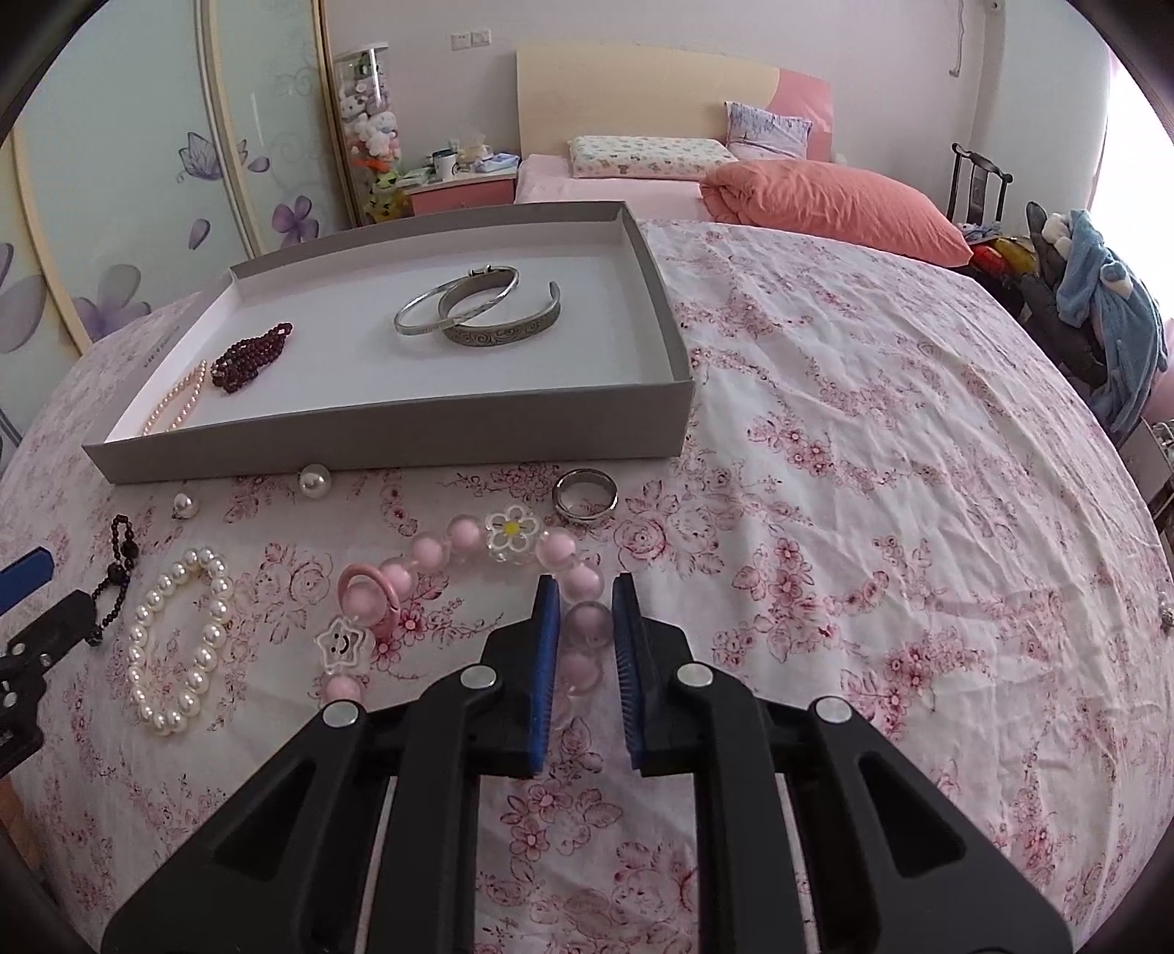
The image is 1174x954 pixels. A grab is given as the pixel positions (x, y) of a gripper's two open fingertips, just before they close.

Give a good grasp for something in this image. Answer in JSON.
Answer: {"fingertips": [[370, 644], [374, 536]]}

